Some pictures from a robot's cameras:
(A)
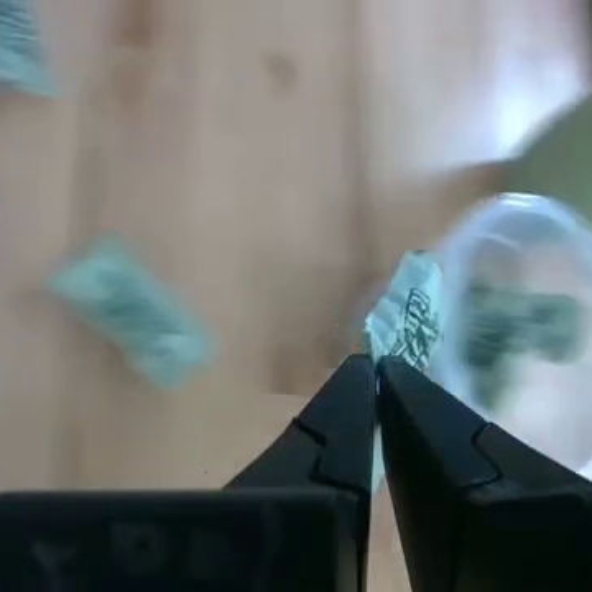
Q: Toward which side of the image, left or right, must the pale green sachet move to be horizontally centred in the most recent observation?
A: right
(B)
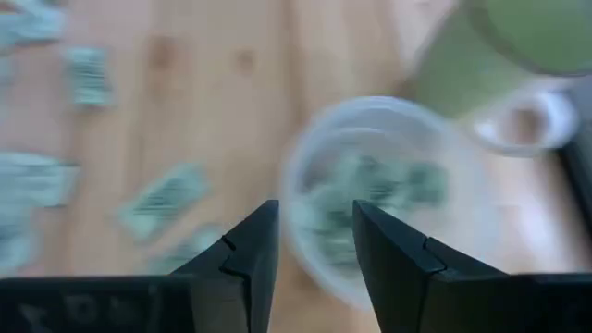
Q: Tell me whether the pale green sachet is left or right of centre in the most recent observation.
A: left
